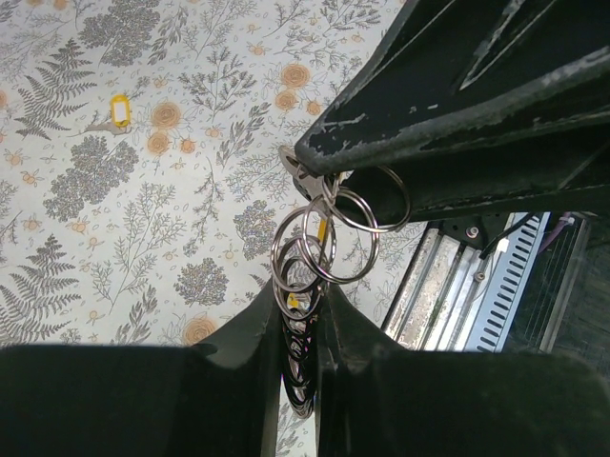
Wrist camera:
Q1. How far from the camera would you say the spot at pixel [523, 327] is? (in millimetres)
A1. The camera is 429 mm from the spot at pixel [523, 327].

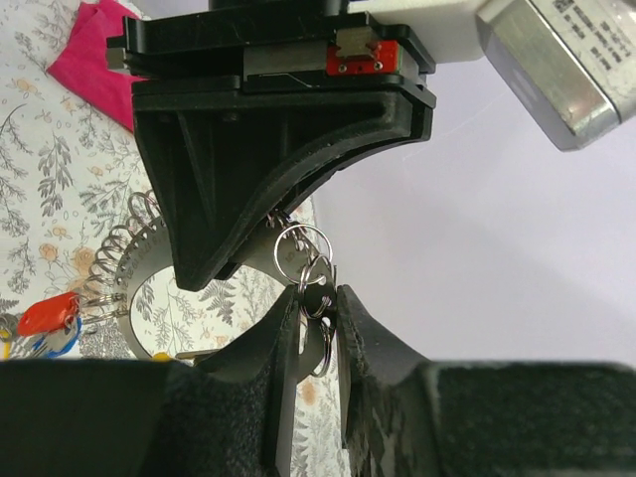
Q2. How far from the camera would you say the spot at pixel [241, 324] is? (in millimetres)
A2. The camera is 616 mm from the spot at pixel [241, 324].

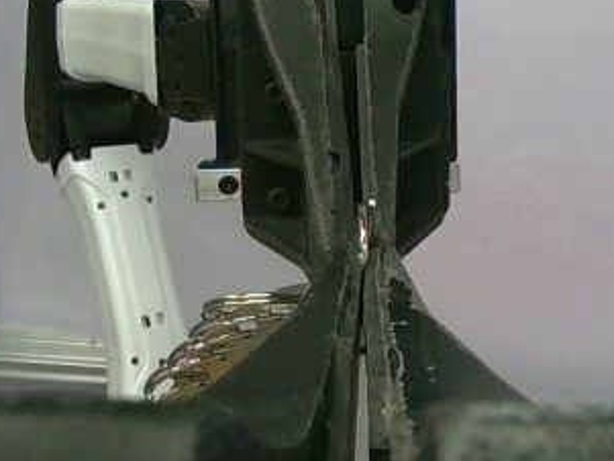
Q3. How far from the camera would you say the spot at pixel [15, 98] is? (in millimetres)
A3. The camera is 769 mm from the spot at pixel [15, 98].

